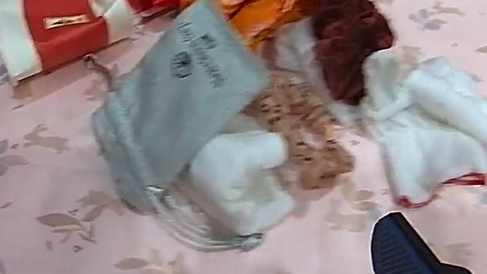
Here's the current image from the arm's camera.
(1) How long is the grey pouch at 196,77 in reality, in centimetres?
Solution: about 10.1 cm
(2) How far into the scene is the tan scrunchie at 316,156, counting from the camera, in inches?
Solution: about 8.5 in
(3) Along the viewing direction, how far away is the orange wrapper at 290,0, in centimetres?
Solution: about 24.2 cm
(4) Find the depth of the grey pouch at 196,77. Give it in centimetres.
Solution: about 22.1 cm
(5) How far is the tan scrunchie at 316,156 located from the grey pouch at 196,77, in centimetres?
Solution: about 6.9 cm
